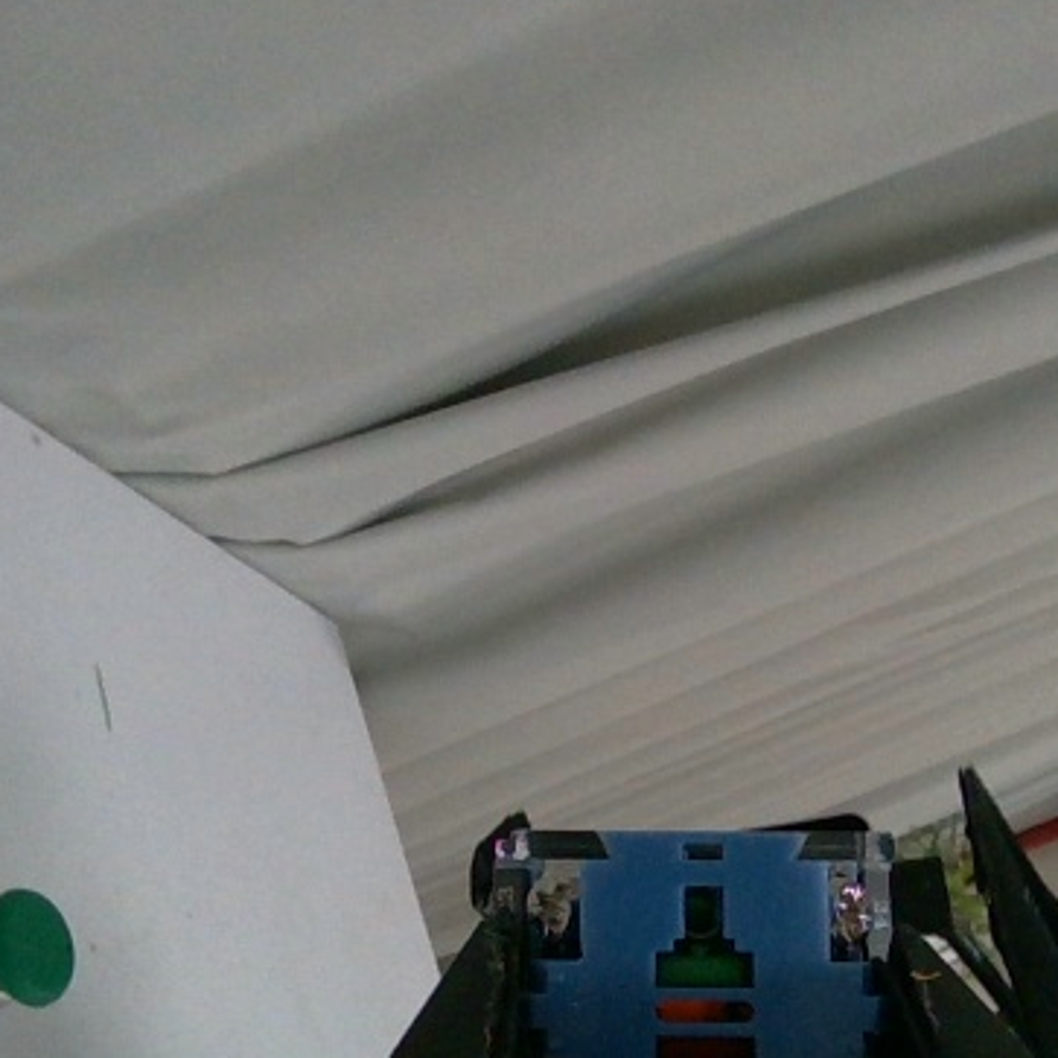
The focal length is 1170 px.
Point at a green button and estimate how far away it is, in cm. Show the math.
Location: (30, 954)
Edge pixels: (27, 890), (27, 1004)
Size in the image = 1004 - 890 = 114 px
Real size ≈ 3.5 cm
Depth = focal length × real size / size in the image = 1170 × 3.5 / 114 = 35.9 cm
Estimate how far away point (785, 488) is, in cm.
89.6
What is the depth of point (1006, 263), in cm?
67.2
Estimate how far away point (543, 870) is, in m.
0.095
